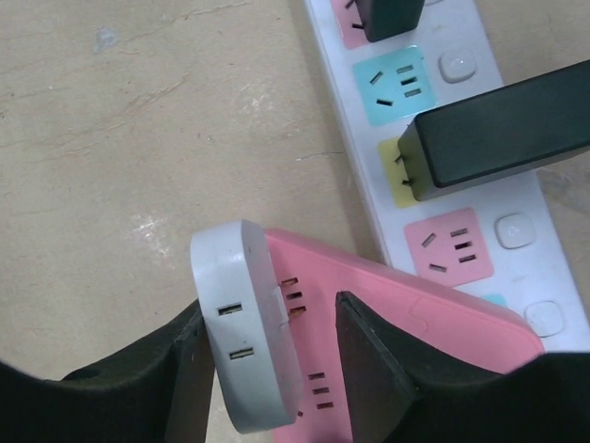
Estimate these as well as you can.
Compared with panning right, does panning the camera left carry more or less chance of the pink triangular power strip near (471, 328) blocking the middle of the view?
less
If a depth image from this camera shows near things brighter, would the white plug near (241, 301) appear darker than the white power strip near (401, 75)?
no
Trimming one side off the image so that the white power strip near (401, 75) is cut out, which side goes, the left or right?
right
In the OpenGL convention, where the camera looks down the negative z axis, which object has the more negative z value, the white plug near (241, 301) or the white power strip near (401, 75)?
the white power strip
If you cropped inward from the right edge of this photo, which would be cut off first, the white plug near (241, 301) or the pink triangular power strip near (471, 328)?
the pink triangular power strip
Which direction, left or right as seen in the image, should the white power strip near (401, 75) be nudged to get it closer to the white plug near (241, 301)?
left
